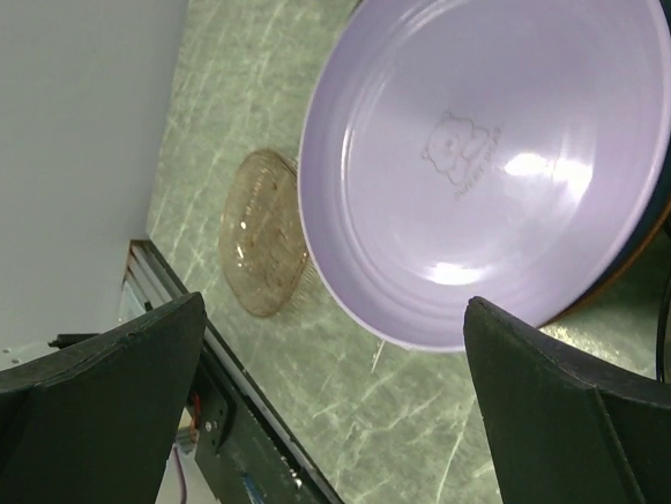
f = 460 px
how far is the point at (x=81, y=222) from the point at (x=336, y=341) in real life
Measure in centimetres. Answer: 51.6 centimetres
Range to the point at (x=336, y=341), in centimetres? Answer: 36.1 centimetres
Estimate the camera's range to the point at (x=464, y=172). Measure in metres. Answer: 0.226 metres
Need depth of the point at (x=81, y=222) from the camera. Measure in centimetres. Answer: 68.7 centimetres
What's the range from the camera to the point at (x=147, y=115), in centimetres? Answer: 66.7 centimetres
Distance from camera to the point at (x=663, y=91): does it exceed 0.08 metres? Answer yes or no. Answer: yes
